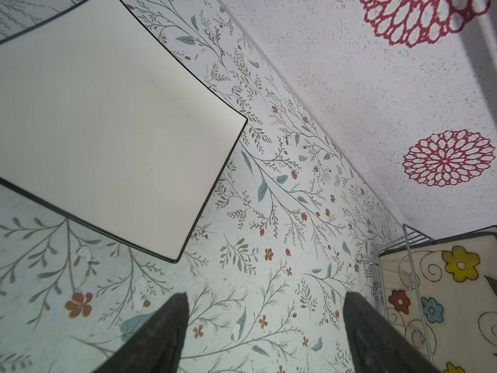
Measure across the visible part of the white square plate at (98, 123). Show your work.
Real size ≈ 22.5 cm
Edges: (44, 205), (138, 18)
Size in pixels = √((138 − 44)² + (205 − 18)²) = 209 px
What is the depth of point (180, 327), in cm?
8.5
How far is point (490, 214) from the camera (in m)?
0.569
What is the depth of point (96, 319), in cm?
17.8
